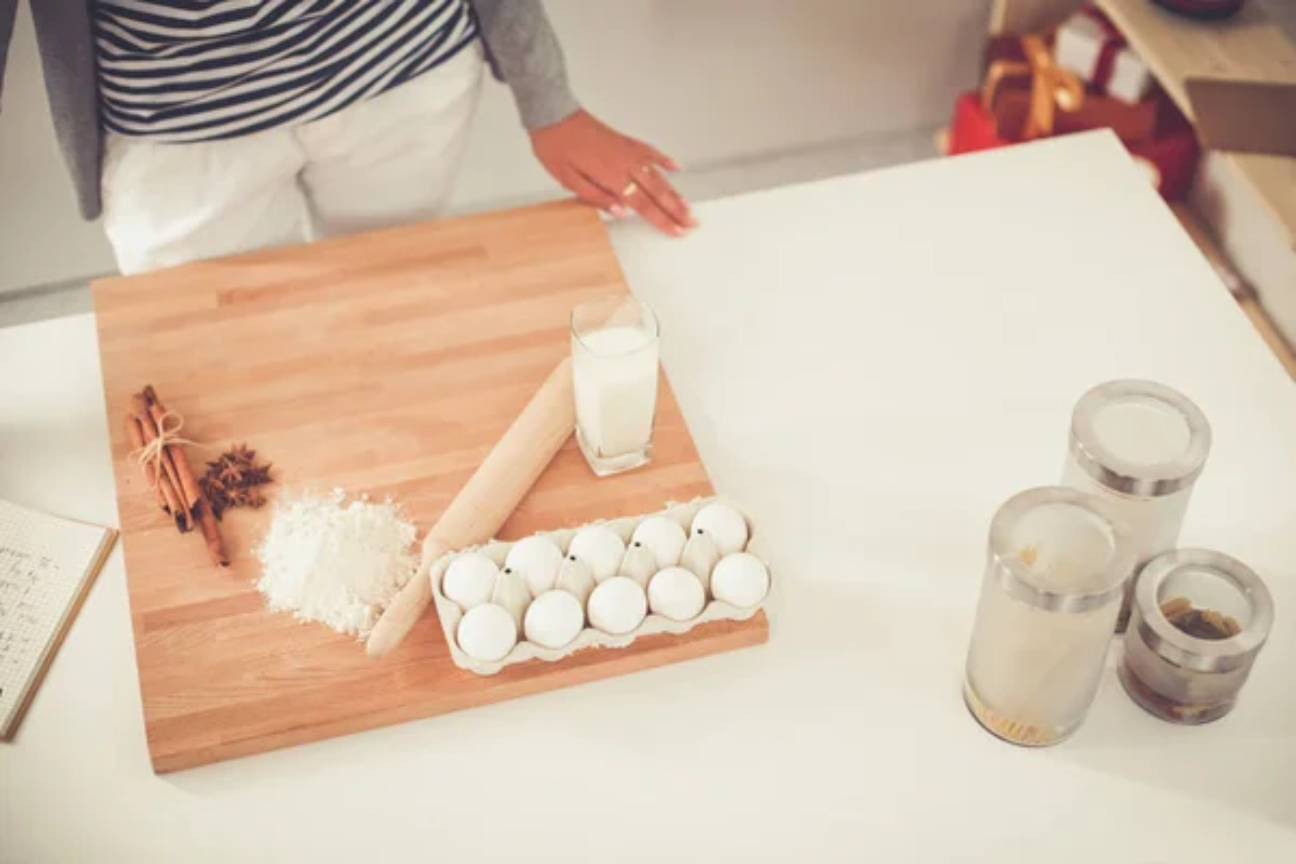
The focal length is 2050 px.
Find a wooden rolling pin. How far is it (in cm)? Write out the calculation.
Pixel: (487, 497)
Edge pixels: (370, 655), (571, 361)
Span in pixels = sqrt((571 - 370)^2 + (655 - 361)^2) = 356 px
Actual span: about 27.6 cm
Depth = focal length * actual span / span in pixels = 2050 * 27.6 / 356 = 158.9 cm
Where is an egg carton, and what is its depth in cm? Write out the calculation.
Pixel: (588, 631)
Edge pixels: (441, 618), (770, 575)
Span in pixels = sqrt((770 - 441)^2 + (618 - 575)^2) = 332 px
Actual span: about 24.1 cm
Depth = focal length * actual span / span in pixels = 2050 * 24.1 / 332 = 148.8 cm
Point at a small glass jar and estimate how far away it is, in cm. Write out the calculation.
Pixel: (1046, 614)
Edge pixels: (1018, 741), (1072, 491)
Span in pixels = sqrt((1072 - 1018)^2 + (741 - 491)^2) = 256 px
Actual span: about 17.6 cm
Depth = focal length * actual span / span in pixels = 2050 * 17.6 / 256 = 140.9 cm
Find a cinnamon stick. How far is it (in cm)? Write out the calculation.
Pixel: (191, 487)
Edge pixels: (147, 385), (225, 564)
Span in pixels = sqrt((225 - 147)^2 + (564 - 385)^2) = 195 px
Actual span: about 15.2 cm
Depth = focal length * actual span / span in pixels = 2050 * 15.2 / 195 = 159.8 cm
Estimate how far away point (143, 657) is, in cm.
152.7
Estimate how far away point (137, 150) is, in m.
1.792
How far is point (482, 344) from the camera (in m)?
1.728
